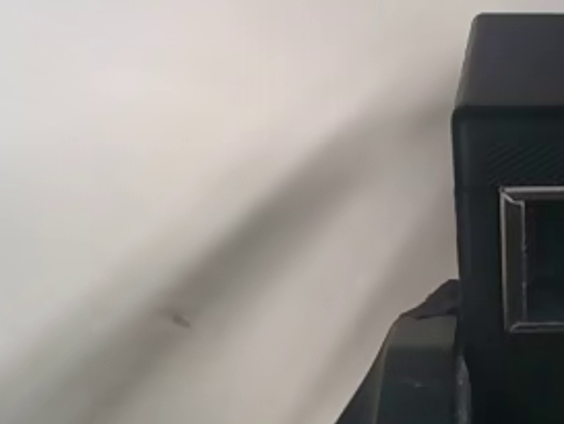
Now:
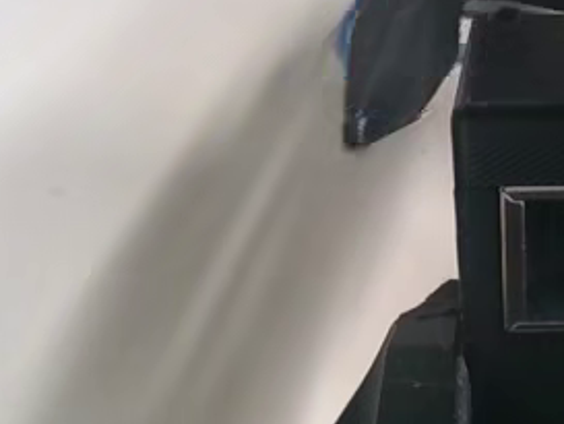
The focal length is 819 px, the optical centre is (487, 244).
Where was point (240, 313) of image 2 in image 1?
[357, 353]
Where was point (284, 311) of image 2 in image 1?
hidden
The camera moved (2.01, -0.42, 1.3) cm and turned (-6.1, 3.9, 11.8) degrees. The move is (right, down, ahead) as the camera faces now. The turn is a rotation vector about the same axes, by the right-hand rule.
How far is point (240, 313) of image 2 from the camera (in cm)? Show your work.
In image 1: (357, 353)
Lens distortion: small
With the camera's turn undone = (357, 353) rotated by (6.1, -3.9, -11.8) degrees = (317, 297)
Parallax in x = 317 − 240 = 77 px
Pixels from centre = 317 − 487 = -170 px
Depth = (focal length × move right − pixels from centre × move ahead) ÷ parallax = (819 × 2.01 − (-170) × 1.3) ÷ 77 = (1646.19 − (-221)) ÷ 77 = 1867.19 ÷ 77 = 24.2 cm
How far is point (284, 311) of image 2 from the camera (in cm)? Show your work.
In image 1: hidden, so can't triangulate
Estimated depth ≈ 24.9 cm
